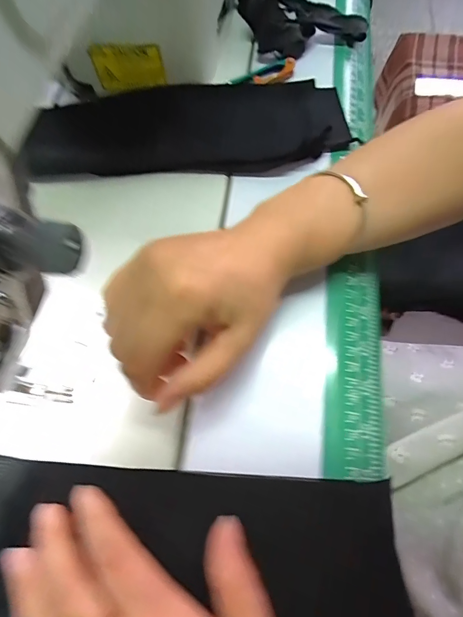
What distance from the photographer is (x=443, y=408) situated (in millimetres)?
347

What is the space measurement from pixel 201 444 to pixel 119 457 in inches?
1.90

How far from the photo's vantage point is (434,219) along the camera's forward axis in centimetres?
23.5

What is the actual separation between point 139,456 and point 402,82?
84.9 cm

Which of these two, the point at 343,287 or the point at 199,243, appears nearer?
the point at 199,243

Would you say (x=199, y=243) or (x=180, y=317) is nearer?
(x=180, y=317)

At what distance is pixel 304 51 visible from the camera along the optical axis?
0.33 meters

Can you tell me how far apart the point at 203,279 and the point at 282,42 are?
0.28 meters

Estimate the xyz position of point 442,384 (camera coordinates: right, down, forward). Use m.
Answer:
(0.216, 0.078, 0.358)

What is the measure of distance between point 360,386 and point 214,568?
0.13 m

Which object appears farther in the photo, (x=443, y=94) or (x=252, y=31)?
(x=443, y=94)

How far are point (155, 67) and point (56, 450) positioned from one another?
0.30 metres

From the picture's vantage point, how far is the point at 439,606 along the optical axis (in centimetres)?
28.0

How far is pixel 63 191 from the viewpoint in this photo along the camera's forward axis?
0.949 feet

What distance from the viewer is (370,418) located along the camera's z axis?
0.22 metres

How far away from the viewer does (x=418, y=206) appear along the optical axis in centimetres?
21.9

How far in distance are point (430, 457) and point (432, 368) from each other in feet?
0.33

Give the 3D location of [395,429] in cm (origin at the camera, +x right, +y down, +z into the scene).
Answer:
(16.6, 12.2, 35.2)

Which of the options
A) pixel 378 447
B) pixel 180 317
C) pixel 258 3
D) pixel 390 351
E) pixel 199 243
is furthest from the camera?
pixel 390 351

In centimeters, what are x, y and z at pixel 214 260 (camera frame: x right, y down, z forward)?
(-0.9, -2.4, 17.4)

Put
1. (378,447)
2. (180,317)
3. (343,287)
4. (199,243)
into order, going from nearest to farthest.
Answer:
1. (180,317)
2. (199,243)
3. (378,447)
4. (343,287)

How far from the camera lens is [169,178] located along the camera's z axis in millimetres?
284

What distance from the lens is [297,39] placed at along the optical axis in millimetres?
317
